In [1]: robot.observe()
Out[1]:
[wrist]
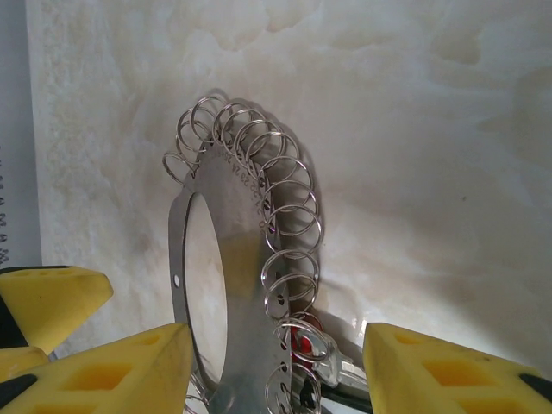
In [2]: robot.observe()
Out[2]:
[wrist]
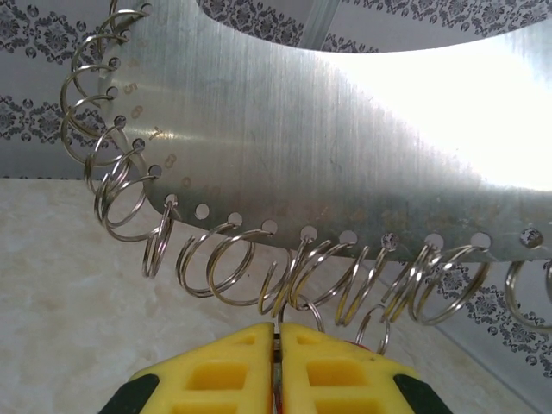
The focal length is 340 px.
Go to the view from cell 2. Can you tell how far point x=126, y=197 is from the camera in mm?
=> 576
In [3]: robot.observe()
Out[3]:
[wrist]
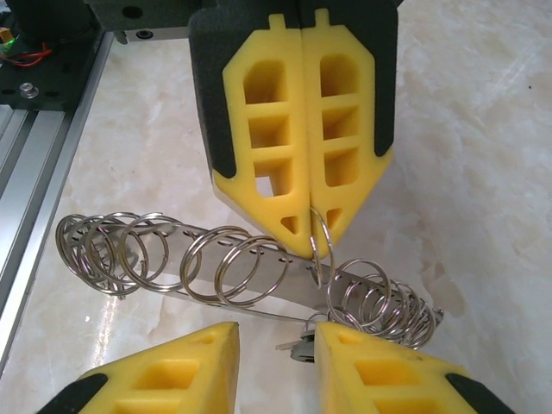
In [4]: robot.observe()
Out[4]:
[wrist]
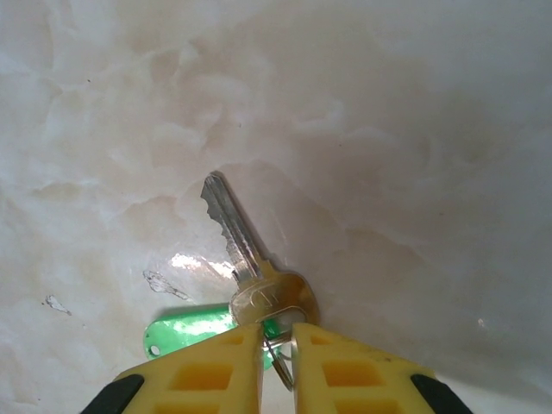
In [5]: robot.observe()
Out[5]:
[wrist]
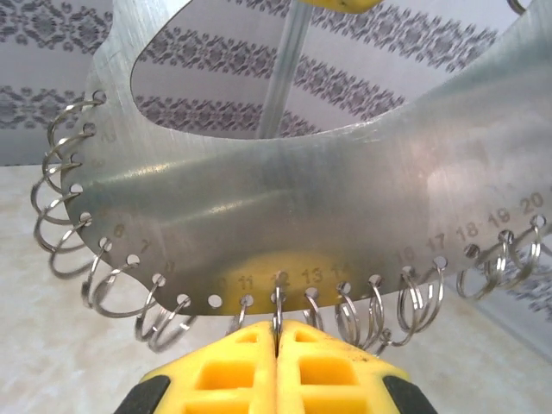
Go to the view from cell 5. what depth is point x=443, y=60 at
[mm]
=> 566
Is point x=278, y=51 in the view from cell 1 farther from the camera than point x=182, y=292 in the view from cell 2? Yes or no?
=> No
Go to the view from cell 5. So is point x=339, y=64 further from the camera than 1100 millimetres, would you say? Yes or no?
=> No
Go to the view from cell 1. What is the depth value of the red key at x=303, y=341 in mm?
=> 137
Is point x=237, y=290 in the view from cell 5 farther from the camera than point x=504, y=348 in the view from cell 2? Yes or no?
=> No
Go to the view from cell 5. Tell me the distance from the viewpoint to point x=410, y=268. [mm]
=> 102
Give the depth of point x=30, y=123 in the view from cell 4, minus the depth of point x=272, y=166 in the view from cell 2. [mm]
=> 21
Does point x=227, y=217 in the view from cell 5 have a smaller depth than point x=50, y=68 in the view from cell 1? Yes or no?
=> Yes
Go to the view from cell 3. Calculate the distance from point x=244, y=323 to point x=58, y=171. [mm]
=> 187
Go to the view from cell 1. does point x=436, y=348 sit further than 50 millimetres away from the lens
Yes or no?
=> Yes
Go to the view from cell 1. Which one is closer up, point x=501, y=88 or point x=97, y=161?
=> point x=501, y=88
